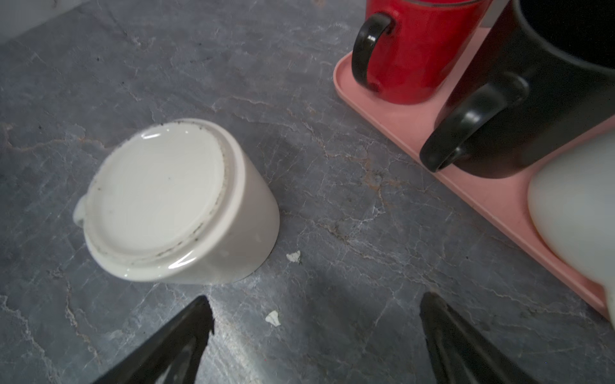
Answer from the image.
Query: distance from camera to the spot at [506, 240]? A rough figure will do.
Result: about 16 centimeters
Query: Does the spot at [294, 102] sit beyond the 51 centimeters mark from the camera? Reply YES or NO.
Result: NO
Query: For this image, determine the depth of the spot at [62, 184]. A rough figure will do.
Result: about 21 centimeters
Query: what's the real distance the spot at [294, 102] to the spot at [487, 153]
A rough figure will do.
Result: about 17 centimeters
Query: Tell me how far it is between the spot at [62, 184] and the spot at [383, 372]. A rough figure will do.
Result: about 31 centimeters
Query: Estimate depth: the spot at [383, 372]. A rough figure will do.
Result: about 14 centimeters
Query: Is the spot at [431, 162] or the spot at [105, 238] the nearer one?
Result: the spot at [105, 238]
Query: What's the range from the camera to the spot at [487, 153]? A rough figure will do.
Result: about 16 centimeters
